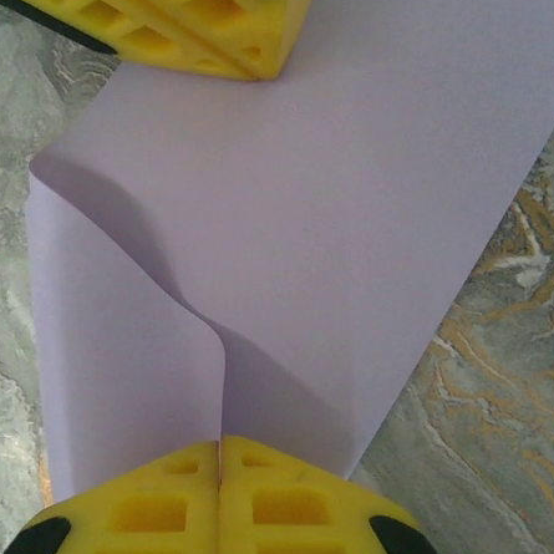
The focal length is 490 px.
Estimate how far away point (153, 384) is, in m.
0.103
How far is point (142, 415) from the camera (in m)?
0.102
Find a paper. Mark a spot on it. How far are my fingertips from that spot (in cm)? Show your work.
Where the fingertips would meet: pixel (220, 464), depth: about 9.3 cm
Paper: pixel (316, 211), depth: about 10.4 cm
Forward = object depth - fingertip depth = 10.4 - 9.3 = 1.1 cm
Right of the fingertips: about 2.1 cm
Down from the fingertips: about -5.0 cm
Straight-line distance = sqrt(forward^2 + right^2 + down^2) = sqrt(1.1^2 + 2.1^2 + (-5.0)^2) = 5.5 cm
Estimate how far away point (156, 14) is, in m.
0.093
